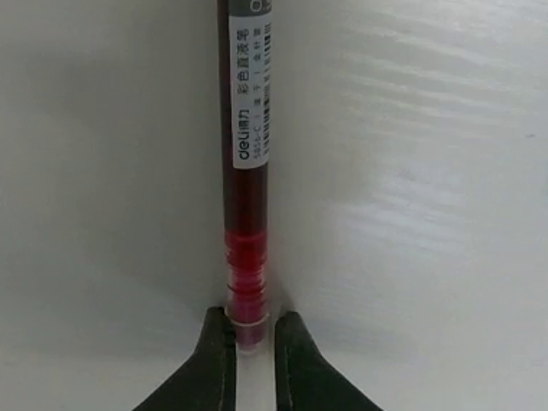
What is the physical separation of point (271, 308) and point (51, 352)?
0.060m

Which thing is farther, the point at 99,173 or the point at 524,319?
the point at 524,319

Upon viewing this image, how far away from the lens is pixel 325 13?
101 mm

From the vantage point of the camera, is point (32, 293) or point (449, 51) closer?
point (449, 51)

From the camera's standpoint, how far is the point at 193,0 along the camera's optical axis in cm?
9.9

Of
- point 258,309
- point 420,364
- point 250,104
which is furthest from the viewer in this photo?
point 420,364

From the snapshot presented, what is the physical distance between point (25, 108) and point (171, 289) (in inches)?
2.07

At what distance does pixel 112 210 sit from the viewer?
0.122 m

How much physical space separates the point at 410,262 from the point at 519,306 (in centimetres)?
3.3

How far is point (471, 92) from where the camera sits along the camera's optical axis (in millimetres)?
109

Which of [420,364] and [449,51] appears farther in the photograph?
[420,364]

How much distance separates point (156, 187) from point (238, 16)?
42mm

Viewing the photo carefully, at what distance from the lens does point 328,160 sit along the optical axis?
117 mm

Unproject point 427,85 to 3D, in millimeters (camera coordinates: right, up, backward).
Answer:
(29, 23, -108)

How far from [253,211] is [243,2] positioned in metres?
0.041

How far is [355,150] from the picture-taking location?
0.116 meters

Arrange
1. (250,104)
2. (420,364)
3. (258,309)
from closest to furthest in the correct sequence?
(250,104), (258,309), (420,364)

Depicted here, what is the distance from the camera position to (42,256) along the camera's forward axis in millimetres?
128

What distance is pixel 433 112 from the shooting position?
11.1 cm

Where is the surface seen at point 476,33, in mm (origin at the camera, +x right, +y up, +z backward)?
(36, 31, -103)

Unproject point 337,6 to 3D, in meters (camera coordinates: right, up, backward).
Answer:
(0.011, 0.035, -0.100)

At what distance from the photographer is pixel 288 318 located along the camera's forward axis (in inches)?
5.10

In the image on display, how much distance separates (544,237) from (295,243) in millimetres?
57
